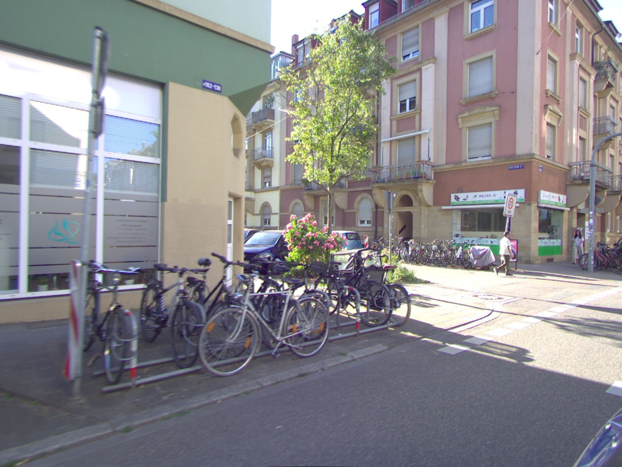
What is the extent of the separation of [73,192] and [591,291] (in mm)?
11901

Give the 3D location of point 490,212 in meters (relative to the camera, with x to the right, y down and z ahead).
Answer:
(11.34, -1.29, 24.47)

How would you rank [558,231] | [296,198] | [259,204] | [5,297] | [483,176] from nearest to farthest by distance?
[5,297], [483,176], [558,231], [296,198], [259,204]

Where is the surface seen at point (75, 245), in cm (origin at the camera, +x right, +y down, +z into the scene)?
(-383, 19, 627)

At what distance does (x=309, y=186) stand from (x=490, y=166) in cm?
1312

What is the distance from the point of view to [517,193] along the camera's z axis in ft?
54.3

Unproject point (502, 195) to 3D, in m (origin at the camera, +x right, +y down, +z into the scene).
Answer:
(9.49, -1.84, 19.16)

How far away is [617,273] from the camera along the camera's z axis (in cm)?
1502

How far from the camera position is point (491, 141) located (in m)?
19.8

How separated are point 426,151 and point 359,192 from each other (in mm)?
5856

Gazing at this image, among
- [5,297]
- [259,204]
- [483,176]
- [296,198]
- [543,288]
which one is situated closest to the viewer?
[5,297]

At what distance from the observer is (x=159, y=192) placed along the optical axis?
7097mm

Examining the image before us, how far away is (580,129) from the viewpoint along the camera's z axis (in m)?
21.6

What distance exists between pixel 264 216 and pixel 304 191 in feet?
25.5

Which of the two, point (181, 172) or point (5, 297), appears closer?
point (5, 297)

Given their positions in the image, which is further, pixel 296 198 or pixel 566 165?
pixel 296 198

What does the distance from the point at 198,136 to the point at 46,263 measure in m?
3.25

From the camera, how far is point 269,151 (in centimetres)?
3530

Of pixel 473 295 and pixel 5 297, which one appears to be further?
pixel 473 295

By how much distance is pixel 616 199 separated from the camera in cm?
2531

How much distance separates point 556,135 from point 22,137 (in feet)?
74.8

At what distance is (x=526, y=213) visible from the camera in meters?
18.3

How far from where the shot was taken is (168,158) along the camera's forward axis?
6.99 meters
